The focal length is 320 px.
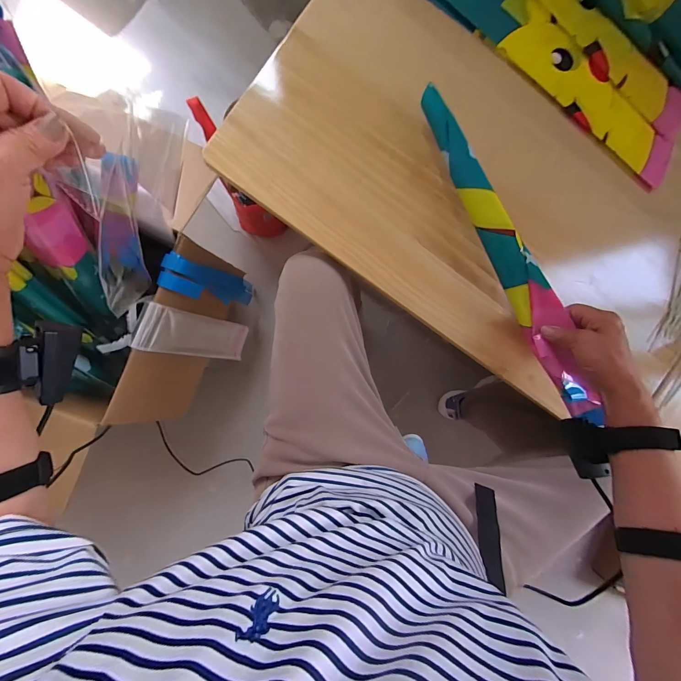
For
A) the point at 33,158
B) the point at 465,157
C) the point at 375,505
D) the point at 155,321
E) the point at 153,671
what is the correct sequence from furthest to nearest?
the point at 155,321, the point at 465,157, the point at 375,505, the point at 33,158, the point at 153,671

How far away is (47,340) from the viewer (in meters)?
0.27

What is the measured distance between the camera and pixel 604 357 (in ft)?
1.22

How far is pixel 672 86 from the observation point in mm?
491

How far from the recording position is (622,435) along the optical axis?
349 mm

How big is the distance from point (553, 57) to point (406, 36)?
0.732 feet

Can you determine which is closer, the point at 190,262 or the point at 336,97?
the point at 336,97

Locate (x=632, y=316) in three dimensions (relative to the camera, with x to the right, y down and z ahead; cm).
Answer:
(49.6, -4.2, 54.7)

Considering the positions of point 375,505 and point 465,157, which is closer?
point 375,505

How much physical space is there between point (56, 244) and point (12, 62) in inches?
8.14

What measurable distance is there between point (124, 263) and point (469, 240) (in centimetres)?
54.5

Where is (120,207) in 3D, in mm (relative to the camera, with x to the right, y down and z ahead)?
(-340, -206, 497)

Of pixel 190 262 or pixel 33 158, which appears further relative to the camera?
pixel 190 262

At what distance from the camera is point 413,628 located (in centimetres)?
22.0

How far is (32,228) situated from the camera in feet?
1.42

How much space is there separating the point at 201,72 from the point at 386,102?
77.5 cm

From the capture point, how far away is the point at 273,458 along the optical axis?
461 millimetres

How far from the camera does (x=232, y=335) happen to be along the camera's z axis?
809 millimetres

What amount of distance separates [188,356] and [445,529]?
0.60 m

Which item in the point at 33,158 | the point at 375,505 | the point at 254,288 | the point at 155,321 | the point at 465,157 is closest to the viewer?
the point at 33,158

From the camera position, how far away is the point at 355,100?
450 millimetres

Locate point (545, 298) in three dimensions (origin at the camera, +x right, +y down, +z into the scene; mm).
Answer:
(276, -56, 432)

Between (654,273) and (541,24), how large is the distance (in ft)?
1.39
